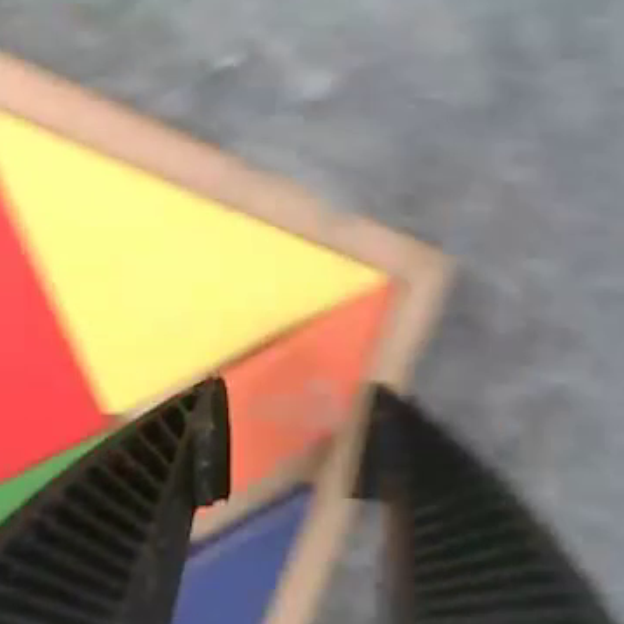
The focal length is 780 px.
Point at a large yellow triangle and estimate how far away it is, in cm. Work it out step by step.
Position in the image: (164, 281)
Edge pixels: (94, 384), (177, 186)
Apparent size = sqrt((177 - 94)**2 + (384 - 186)**2) = 215 px
Physical size ~ 4.6 cm
Depth = focal length * physical size / apparent size = 780 * 4.6 / 215 = 16.7 cm
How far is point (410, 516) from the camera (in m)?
0.100
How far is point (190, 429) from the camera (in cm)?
12.0
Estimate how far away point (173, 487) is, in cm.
10.8
